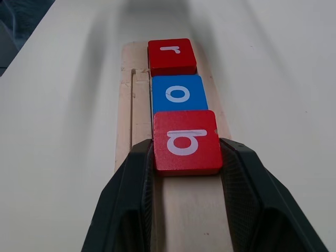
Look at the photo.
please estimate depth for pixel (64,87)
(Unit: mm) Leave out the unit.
163
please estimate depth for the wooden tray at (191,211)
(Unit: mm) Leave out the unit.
86
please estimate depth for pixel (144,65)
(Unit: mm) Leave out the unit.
146
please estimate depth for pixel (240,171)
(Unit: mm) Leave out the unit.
70
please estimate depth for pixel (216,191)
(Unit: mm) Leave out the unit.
90
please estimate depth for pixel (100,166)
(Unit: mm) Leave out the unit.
126
